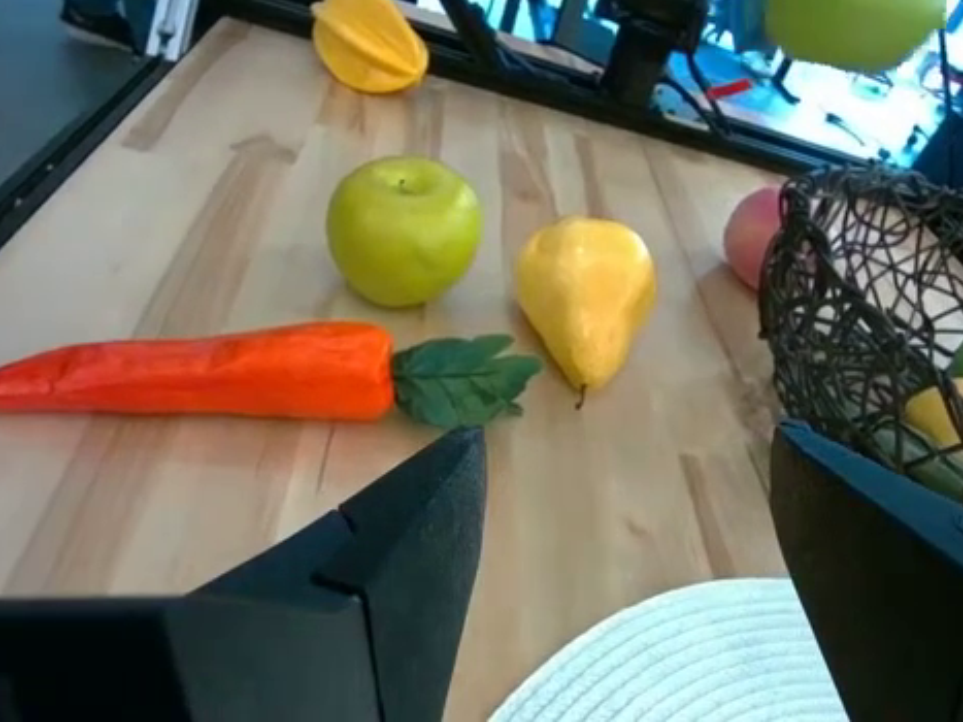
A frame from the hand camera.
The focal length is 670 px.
Query: The green apple at [403, 209]: how wide?
Result: 73 millimeters
Query: Determine whether the smooth yellow pear at [586, 271] is wider than 100 millimeters. Write 1 for yes and 0 for no.
Result: 0
Query: Depth comparison between the red carrot at [316, 370] and the green apple at [403, 209]: which is farther?
Result: the green apple
